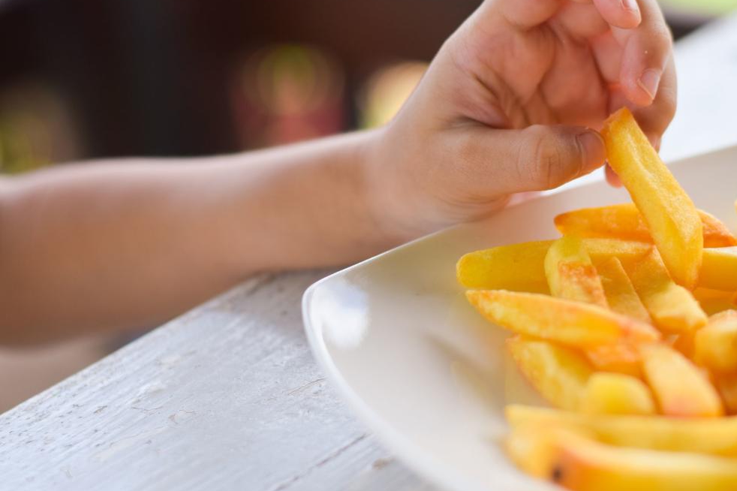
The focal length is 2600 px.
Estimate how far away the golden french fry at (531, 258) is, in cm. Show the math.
Edge pixels: (459, 259), (646, 254)
Physical span ≈ 4.0 cm
Apparent span = √((646 - 459)² + (259 - 254)²) = 187 px
Distance from the camera = focal length · physical span / apparent span = 2600 · 4.0 / 187 = 55.6 cm
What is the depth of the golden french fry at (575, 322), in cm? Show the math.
Edge pixels: (467, 298), (659, 339)
Physical span ≈ 4.0 cm
Apparent span = √((659 - 467)² + (339 - 298)²) = 196 px
Distance from the camera = focal length · physical span / apparent span = 2600 · 4.0 / 196 = 53.1 cm
